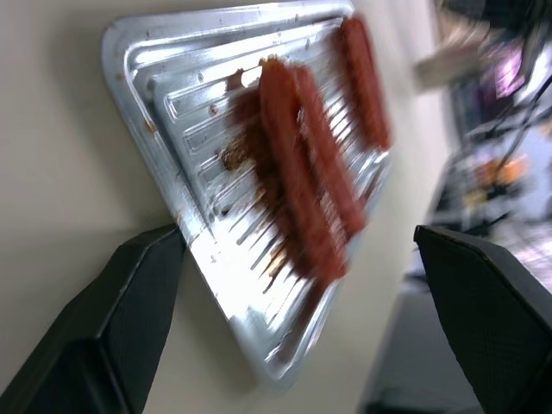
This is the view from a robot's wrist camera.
From this vantage point, how far off is the point at (x=294, y=228)? The depth of the point at (x=294, y=228) is 14.1 centimeters.
how far away is the point at (x=442, y=247) from the camera in this shot In this image, the depth of the point at (x=442, y=247) is roughly 8.5 centimeters.
In this picture, how far from the camera is the point at (x=166, y=93)? The point at (x=166, y=93) is at a depth of 9.9 centimeters.
Depth reading at the point at (x=128, y=273)? The photo places the point at (x=128, y=273) at a depth of 6.5 centimeters.
Depth of the point at (x=254, y=93) from the viewer? From where the picture was taken, the point at (x=254, y=93) is about 13.1 centimeters away.
Looking at this photo, what's the depth of the point at (x=204, y=274)? The point at (x=204, y=274) lies at roughly 10.2 centimeters from the camera.
